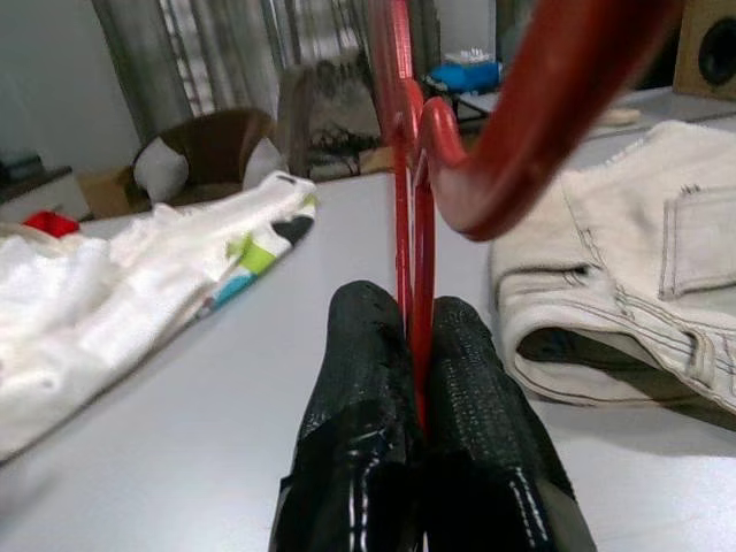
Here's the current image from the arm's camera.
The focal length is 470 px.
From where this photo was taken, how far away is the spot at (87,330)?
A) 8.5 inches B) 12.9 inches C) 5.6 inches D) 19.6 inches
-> B
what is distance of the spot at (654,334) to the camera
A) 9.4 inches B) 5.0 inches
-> A
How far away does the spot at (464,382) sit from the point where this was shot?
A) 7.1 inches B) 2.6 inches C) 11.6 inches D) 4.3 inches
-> B
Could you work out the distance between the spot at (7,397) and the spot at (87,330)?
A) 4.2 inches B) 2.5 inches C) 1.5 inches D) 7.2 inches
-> B
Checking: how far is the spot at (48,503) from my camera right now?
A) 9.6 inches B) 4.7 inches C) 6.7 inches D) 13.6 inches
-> A
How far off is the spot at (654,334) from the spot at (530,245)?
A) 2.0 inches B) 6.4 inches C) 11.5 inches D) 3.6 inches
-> B
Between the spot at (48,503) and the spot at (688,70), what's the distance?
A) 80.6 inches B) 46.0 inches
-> B
